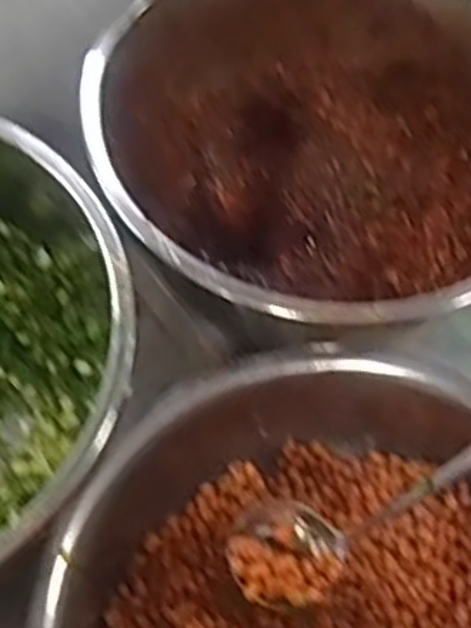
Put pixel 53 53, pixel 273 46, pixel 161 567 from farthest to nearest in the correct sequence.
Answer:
1. pixel 273 46
2. pixel 53 53
3. pixel 161 567

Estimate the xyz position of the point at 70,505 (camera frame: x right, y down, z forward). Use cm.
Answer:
(-10.2, 12.1, 57.2)

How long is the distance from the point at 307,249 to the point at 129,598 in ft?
1.02

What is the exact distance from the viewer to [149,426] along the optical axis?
23.42 inches

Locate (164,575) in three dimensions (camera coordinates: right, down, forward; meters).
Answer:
(-0.049, 0.182, 0.625)

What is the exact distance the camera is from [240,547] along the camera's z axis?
502 mm

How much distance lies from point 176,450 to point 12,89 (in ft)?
1.02

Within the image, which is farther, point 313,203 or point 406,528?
point 313,203

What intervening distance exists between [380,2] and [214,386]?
1.206ft

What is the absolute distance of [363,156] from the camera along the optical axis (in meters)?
0.78

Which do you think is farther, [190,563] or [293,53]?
[293,53]

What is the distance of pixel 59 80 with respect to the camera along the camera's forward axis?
74.5 cm

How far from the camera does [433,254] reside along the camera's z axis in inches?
26.76

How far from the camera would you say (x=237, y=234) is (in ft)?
2.49

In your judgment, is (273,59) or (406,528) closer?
(406,528)

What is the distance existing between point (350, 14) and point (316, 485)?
0.40 m

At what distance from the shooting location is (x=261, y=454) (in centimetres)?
66.3

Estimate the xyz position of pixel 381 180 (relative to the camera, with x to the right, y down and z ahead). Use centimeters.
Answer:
(12.3, -11.1, 75.8)

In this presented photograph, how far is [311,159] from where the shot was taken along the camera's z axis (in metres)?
0.79

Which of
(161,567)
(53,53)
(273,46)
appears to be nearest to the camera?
(161,567)

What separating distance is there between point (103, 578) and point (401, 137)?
0.43 metres

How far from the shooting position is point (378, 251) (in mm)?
709

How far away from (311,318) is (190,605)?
21.9cm
